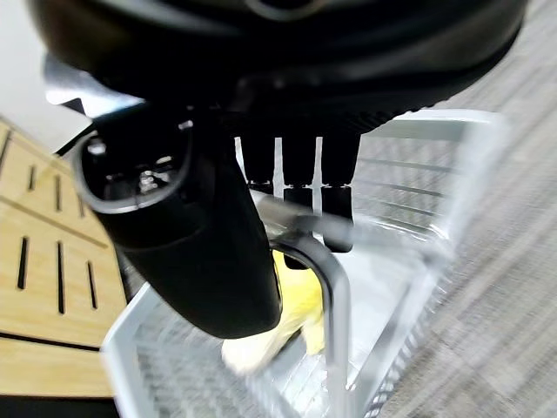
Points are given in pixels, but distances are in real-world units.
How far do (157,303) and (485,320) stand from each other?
1.949 feet

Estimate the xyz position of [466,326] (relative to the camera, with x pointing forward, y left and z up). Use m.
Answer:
(0.519, -0.375, -0.214)

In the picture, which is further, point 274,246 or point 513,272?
point 513,272

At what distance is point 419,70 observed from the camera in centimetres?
5.1

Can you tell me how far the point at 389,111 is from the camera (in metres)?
0.06

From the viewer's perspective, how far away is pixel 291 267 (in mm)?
119

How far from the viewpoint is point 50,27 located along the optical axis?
0.04m

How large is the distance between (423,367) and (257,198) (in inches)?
22.98

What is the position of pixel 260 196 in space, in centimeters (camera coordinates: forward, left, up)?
(10.3, 0.7, 0.8)

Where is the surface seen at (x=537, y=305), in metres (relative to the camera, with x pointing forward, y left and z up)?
(0.493, -0.495, -0.166)

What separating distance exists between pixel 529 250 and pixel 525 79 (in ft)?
1.95

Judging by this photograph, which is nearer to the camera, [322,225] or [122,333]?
[322,225]

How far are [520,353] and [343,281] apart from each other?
59.2cm

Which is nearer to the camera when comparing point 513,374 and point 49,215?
point 513,374

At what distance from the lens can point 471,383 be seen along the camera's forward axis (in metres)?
0.47

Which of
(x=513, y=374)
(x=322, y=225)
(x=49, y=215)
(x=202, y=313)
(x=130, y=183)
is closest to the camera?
(x=130, y=183)

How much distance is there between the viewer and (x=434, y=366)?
1.657ft

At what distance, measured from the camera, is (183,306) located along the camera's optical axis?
7.7 cm

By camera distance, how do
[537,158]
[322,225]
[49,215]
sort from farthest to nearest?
[49,215] → [537,158] → [322,225]

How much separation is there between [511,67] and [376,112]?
116.2cm

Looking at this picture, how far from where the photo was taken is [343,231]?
0.11m

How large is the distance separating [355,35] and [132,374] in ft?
1.22

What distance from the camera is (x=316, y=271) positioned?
10.2cm
